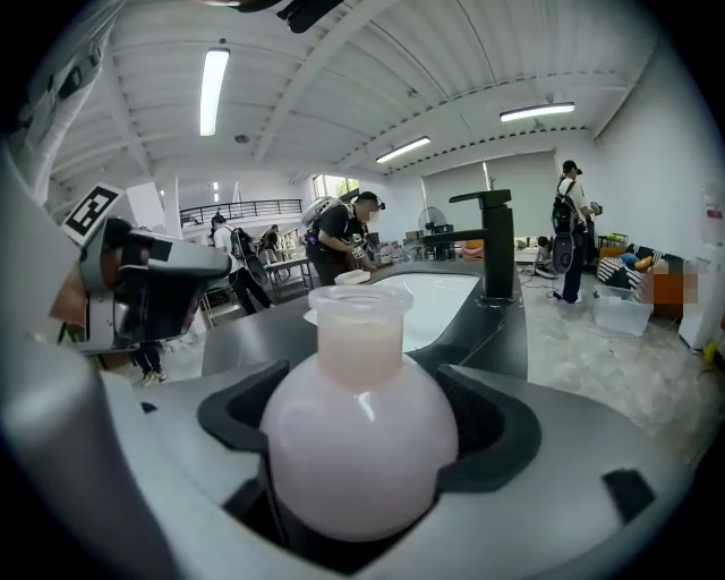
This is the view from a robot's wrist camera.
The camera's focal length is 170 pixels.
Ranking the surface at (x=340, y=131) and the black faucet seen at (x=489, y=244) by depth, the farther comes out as the surface at (x=340, y=131).
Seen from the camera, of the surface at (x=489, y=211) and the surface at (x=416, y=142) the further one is the surface at (x=416, y=142).
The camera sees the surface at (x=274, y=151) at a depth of 2.49 m.
